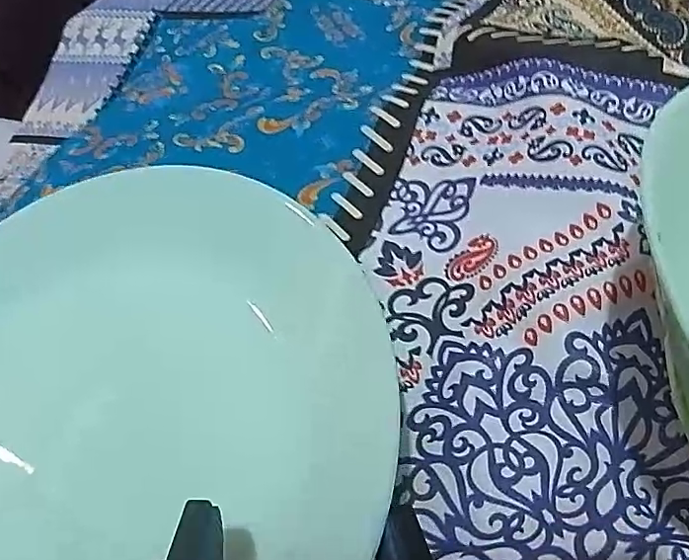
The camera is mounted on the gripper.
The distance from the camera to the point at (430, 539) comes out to 5 in.
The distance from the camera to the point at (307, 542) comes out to 5 in.
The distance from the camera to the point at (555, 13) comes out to 10 in.
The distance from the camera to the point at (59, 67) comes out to 16 in.
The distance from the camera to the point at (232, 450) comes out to 5 in.
